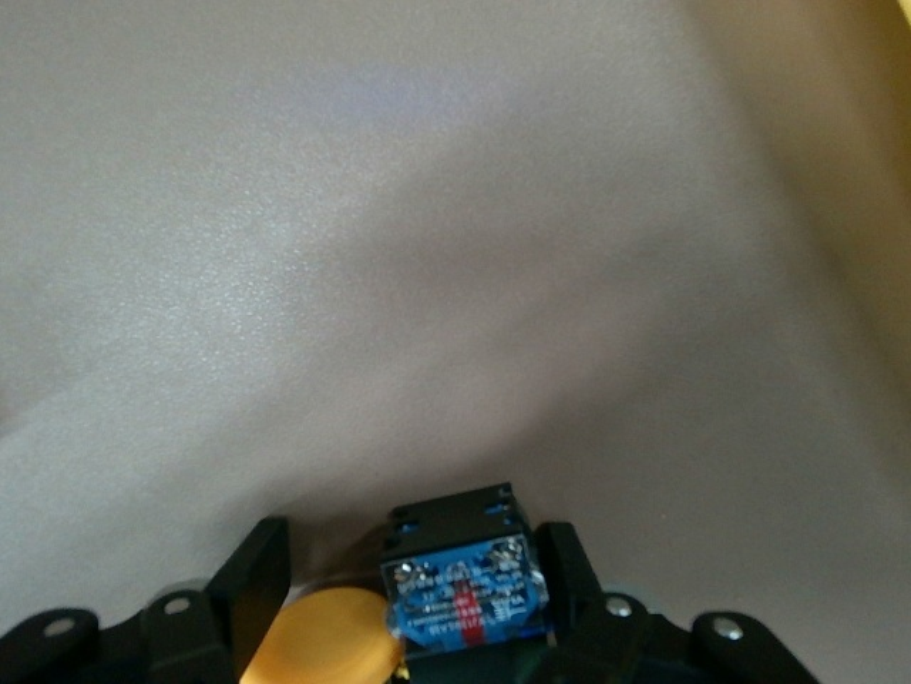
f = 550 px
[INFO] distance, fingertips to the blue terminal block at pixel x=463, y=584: 4.3cm
